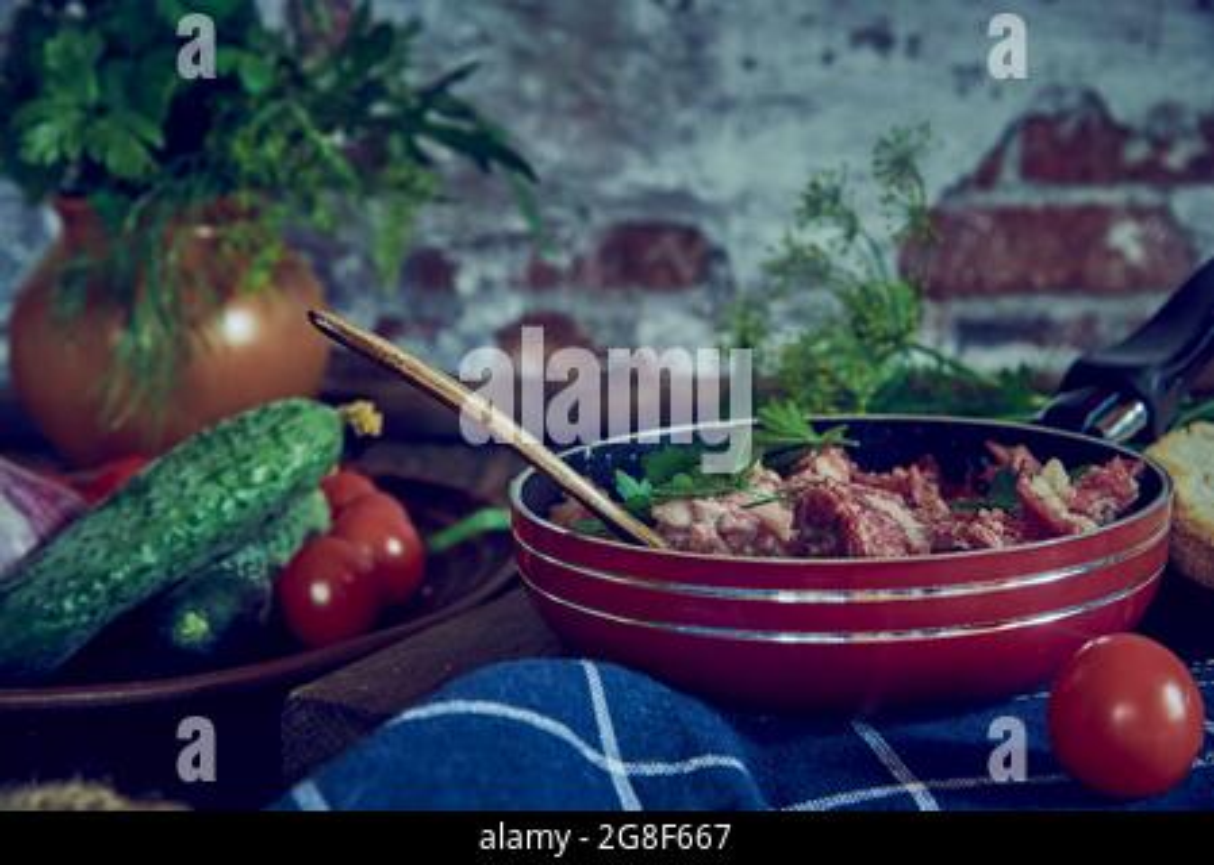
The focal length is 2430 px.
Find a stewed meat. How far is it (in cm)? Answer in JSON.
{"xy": [893, 509], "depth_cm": 75.2}
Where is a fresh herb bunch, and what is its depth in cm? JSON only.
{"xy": [863, 304], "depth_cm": 97.8}
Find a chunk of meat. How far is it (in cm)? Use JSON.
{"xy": [731, 520], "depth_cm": 74.8}
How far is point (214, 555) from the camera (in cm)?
92.4
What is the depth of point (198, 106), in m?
1.087
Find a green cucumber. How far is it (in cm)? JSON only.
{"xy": [236, 587], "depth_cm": 92.1}
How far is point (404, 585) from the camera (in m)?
0.962
